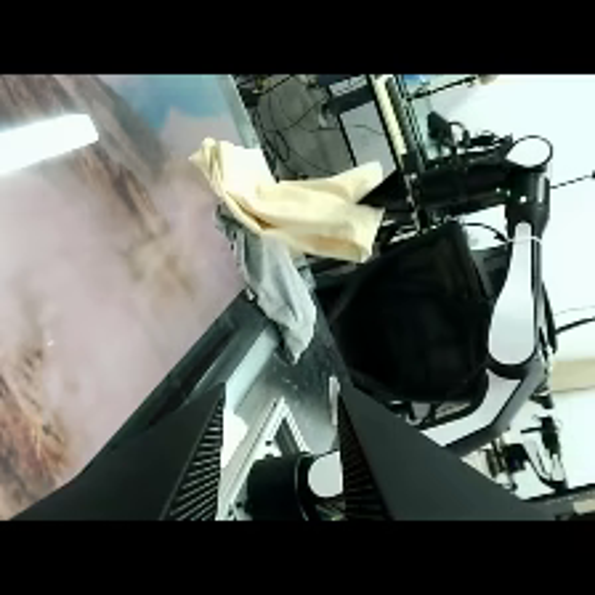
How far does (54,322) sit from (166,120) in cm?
40.5

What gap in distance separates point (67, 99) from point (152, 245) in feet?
0.624

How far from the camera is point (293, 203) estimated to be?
3.041ft

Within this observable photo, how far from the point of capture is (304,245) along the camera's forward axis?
93.0cm

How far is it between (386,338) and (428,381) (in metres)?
0.165

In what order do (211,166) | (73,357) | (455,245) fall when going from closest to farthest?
(73,357) → (211,166) → (455,245)

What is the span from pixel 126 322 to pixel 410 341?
1.184m

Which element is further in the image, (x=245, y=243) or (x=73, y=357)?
(x=245, y=243)

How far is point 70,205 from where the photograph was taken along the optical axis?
0.655m

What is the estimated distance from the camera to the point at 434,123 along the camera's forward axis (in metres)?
3.173

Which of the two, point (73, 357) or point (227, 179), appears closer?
point (73, 357)

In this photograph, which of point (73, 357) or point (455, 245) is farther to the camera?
point (455, 245)

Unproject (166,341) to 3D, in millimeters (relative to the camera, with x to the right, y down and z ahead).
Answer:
(-133, 40, 763)

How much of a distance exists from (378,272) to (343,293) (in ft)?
0.377

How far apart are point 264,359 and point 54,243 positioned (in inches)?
17.54

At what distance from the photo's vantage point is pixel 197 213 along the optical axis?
90.6 cm

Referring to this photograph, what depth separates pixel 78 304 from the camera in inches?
24.89

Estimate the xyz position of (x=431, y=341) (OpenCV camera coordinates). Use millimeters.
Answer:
(416, 91, 1721)

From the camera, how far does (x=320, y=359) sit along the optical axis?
120.6 centimetres

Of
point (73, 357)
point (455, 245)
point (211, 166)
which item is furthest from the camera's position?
point (455, 245)

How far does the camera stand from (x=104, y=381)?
643mm

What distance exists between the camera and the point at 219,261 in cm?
93.2

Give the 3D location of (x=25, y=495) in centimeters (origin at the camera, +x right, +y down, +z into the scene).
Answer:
(-20.8, 15.5, 52.6)
